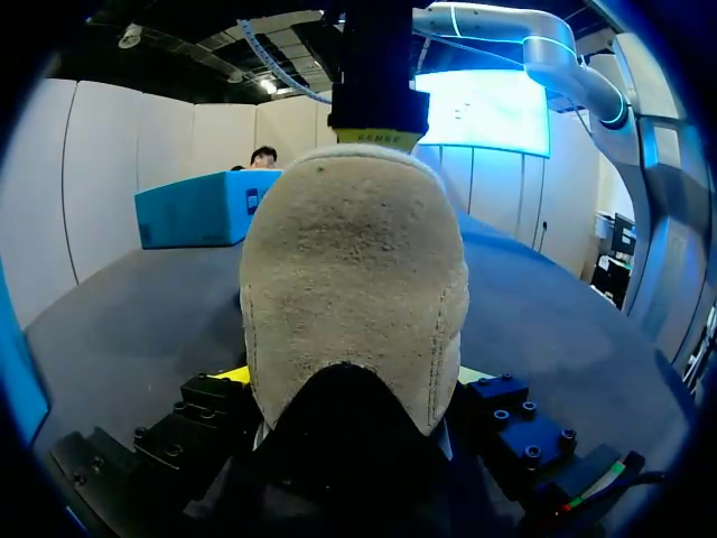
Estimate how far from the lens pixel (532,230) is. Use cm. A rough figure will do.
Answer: roughly 188 centimetres
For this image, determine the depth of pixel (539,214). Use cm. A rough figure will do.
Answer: roughly 179 centimetres
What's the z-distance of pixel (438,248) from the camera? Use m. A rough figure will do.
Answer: roughly 0.07 metres
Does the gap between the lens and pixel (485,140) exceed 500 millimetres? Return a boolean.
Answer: true
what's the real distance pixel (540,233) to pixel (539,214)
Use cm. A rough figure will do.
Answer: roughly 20 centimetres
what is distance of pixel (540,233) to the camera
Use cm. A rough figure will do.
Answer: roughly 185 centimetres
